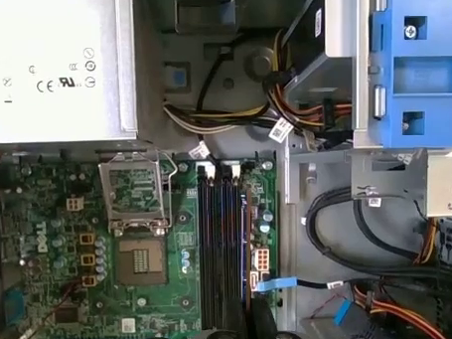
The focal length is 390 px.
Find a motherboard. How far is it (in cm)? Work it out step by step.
Pixel: (133, 249)
Opposite edges: (22, 278), (276, 265)
Apparent size = sqrt((276 - 22)^2 + (278 - 265)^2) = 254 px
Real size: about 22.0 cm
Distance from the camera = focal length * real size / apparent size = 390 * 22.0 / 254 = 33.8 cm
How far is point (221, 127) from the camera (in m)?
0.333
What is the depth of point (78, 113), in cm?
18.7
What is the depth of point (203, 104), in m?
0.336
